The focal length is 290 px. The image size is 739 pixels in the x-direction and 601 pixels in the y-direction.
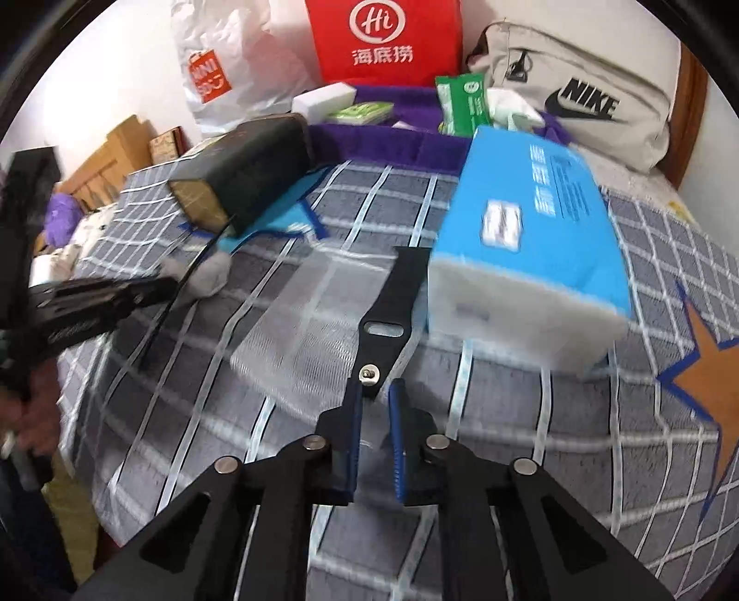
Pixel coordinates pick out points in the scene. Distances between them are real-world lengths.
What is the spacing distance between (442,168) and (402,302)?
14.6 cm

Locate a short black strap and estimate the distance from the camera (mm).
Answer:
[385, 318], 143 mm

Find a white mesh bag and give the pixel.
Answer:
[300,333]

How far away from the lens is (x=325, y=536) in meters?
0.094

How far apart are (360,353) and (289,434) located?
0.052 metres

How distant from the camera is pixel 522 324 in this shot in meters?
0.105

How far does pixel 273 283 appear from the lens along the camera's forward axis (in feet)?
0.561

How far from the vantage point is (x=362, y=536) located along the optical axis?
0.305 feet

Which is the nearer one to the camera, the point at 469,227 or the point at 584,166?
the point at 469,227

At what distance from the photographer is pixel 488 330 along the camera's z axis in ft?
0.389

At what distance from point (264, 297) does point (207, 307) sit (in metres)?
0.043

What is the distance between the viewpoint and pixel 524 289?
0.091 m

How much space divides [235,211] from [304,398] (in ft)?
0.509

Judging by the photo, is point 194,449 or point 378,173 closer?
point 194,449

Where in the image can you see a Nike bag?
(587, 93)

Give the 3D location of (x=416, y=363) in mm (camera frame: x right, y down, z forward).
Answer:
(19, 23, 131)

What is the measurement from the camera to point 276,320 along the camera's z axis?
15.4 cm

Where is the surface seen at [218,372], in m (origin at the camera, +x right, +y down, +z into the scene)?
(-0.088, 0.032, 0.140)

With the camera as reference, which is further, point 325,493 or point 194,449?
point 194,449

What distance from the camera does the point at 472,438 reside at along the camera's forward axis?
11.1 cm
